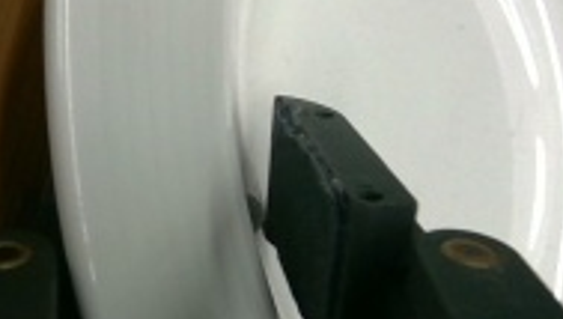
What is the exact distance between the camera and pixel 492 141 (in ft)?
0.64

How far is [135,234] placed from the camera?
0.07 metres

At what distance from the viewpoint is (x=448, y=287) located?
7.0 cm

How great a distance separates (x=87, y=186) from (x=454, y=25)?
0.14 m

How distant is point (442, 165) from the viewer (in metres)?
0.18

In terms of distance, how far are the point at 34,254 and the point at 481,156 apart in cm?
14.7

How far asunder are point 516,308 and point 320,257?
0.068 ft

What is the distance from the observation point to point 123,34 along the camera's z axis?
0.243 ft

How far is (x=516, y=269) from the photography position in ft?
0.25

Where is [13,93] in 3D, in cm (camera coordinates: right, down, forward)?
(-4.5, -1.1, 10.3)

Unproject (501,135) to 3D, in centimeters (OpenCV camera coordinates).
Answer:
(5.9, -0.7, 19.6)

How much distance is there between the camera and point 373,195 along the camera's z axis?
0.08 m

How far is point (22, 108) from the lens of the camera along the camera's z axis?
10.4 cm

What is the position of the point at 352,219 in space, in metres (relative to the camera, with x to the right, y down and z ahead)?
(0.007, 0.006, 0.075)

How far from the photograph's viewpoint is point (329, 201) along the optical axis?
3.06 inches
